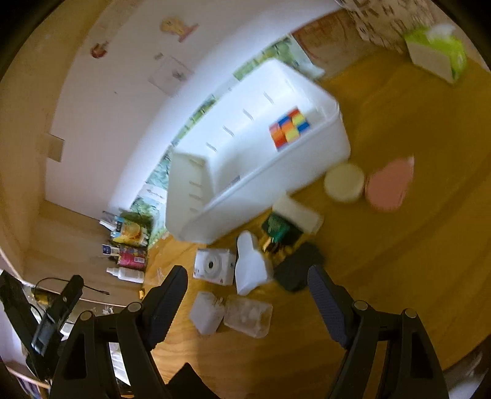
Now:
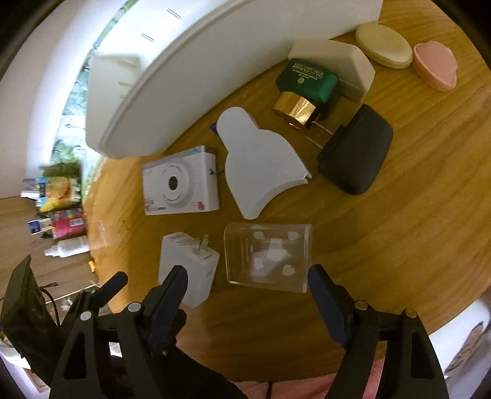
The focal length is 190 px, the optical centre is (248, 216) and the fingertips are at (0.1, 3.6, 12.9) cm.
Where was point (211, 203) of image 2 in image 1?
[227, 281]
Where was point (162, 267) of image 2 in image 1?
[193, 309]
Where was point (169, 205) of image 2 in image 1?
[206, 275]
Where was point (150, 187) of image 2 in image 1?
[198, 262]
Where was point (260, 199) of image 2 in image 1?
[247, 287]
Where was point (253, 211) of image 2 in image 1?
[243, 292]
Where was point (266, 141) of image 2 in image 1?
[254, 256]
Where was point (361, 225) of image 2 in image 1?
[295, 311]
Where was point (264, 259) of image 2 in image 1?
[247, 317]
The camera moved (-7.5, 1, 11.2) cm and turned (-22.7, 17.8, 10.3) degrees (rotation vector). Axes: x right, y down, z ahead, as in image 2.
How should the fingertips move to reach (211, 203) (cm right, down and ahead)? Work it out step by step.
Match in image 1: (227, 281)
Lens distortion: small
With the camera's turn undone = (227, 281) rotated by (22.7, -17.8, -10.3) degrees = (172, 213)
Shift in x = 172 - 211 = -39 px
Pixels from centre = 172 - 248 = -76 px
Depth = (focal length * move right - pixels from centre * move ahead) / shift = (190 * (-7.5) - (-76) * 11.2) / (-39) = (-1425 - (-851.2)) / (-39) = -573.8 / (-39) = 14.7 cm
Right of the camera = (x - centre x) * depth / focal length = (211 - 248) * 14.7 / 190 = -2.9 cm
Down from the camera = (y - centre y) * depth / focal length = (203 - 216) * 14.7 / 190 = -1.0 cm
Offset = (right, down, depth) - fingertips = (-2.9, -1.0, 14.7) - (0.1, 3.6, 12.9) = (-3.0, -4.6, 1.8) cm
Between the fingers? no
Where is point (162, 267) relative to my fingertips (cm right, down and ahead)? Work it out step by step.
Match in image 1: (193, 309)
Lens distortion: too large to triangulate
Depth by eye ~ 16.2 cm
Right of the camera ~ -8.2 cm
Down from the camera ~ 4.8 cm
Offset = (right, down, depth) - fingertips = (-8.2, 4.8, 16.2) - (0.1, 3.6, 12.9) = (-8.3, 1.2, 3.3) cm
Between the fingers? no
